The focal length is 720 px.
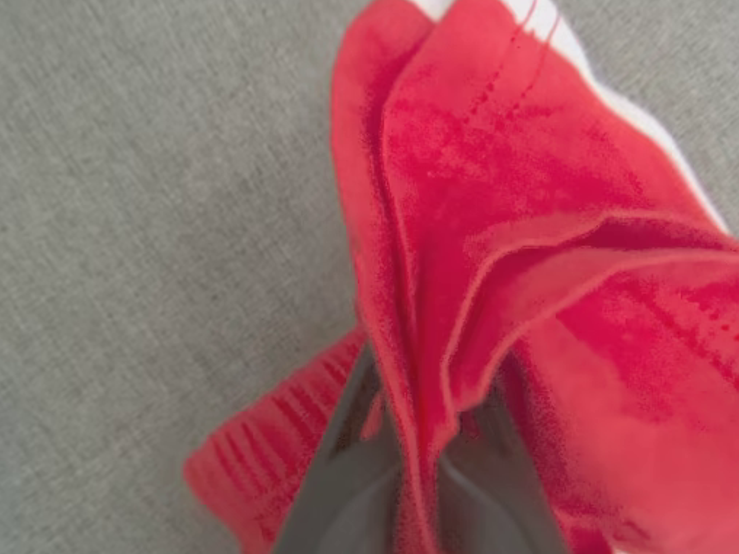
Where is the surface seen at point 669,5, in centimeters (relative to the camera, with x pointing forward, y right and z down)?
(20.3, 8.6, -7.8)

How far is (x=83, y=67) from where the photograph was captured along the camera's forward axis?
169 mm

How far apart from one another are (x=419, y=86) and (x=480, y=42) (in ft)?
0.038

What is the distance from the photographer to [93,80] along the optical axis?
0.554 feet

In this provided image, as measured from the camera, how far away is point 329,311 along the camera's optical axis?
172 millimetres

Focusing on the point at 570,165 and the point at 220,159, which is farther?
the point at 220,159

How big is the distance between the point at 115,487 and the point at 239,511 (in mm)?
40

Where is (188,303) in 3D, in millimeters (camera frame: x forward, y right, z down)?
(167, -41, 6)

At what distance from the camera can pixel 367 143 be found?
0.109m

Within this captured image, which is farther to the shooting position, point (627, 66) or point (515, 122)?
point (627, 66)

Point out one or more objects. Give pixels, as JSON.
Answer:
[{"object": "red shorts", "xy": [626, 342]}]

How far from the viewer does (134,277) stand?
0.546 feet

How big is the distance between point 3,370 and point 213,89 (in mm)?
79

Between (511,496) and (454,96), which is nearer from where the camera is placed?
(511,496)

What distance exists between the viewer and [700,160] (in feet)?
0.650

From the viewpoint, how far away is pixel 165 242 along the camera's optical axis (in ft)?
0.551

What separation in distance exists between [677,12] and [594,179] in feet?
0.388

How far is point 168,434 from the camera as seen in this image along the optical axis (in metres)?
0.164
